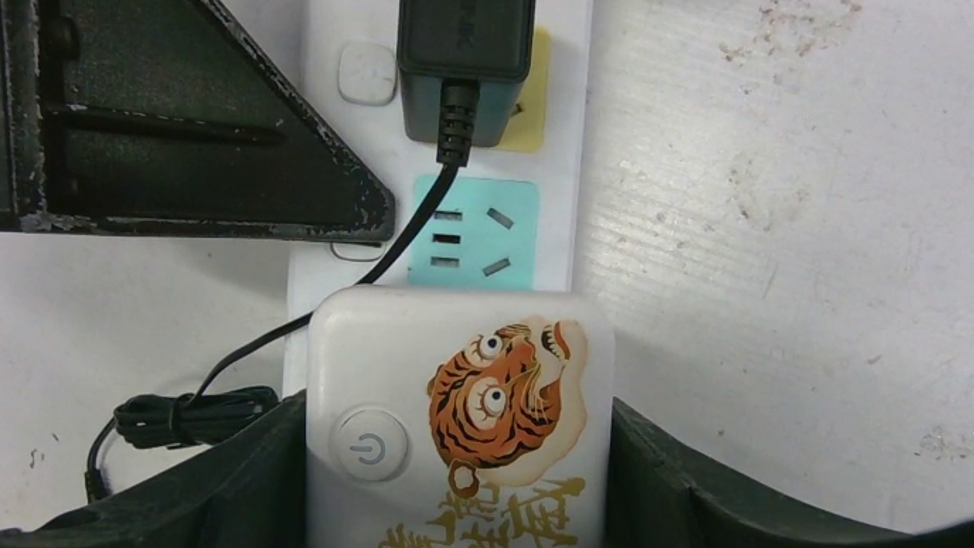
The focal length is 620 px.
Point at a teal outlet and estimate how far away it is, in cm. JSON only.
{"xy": [474, 244], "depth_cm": 17.7}
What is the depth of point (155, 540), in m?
0.064
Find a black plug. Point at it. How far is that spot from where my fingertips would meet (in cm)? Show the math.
Where the fingertips would meet: pixel (455, 403), depth ≈ 14.9 cm
Black plug: pixel (466, 27), depth ≈ 12.5 cm
Forward = object depth − fingertip depth = 12.5 − 14.9 = -2.4 cm
Right of the fingertips ≈ 0.3 cm
Down from the fingertips ≈ -7.9 cm
Total distance = √(forward² + right² + down²) = √((-2.4)² + 0.3² + (-7.9)²) = 8.3 cm
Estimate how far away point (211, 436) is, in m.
0.185
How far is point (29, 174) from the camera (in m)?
0.115
